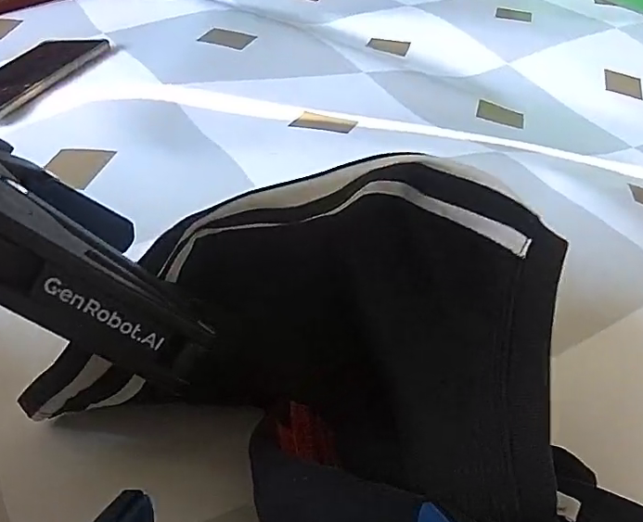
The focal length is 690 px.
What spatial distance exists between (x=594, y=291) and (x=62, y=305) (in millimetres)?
297

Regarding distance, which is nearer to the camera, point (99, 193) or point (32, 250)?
point (32, 250)

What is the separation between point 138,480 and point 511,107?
497mm

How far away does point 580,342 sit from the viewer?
0.331 metres

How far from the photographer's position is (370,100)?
56.0cm

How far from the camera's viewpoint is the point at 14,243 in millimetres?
144

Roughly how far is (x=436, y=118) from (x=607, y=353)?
293 millimetres

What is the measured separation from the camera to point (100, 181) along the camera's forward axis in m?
0.404

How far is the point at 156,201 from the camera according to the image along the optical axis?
39.4 cm

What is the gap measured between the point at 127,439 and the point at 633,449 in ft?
0.727

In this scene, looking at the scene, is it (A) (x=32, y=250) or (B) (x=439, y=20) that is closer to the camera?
(A) (x=32, y=250)

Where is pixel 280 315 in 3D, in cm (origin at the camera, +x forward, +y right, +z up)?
(23.4, -1.4, -1.8)

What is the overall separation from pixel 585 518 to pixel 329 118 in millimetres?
379

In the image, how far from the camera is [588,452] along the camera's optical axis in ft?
0.906

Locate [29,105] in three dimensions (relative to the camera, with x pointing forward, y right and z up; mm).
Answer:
(490, -221, 125)

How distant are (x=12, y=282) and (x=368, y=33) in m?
0.654

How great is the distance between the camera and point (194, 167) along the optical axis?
423 millimetres

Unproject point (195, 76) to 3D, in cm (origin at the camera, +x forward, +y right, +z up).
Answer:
(53.7, -9.9, 15.0)

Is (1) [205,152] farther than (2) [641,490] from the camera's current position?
Yes

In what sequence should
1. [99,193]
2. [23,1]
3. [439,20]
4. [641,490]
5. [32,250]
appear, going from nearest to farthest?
[32,250] → [641,490] → [99,193] → [439,20] → [23,1]

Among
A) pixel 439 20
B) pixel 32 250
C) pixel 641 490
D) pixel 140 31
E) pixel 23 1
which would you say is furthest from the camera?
pixel 23 1

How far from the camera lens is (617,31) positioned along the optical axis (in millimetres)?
750

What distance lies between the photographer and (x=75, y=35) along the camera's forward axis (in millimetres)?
607
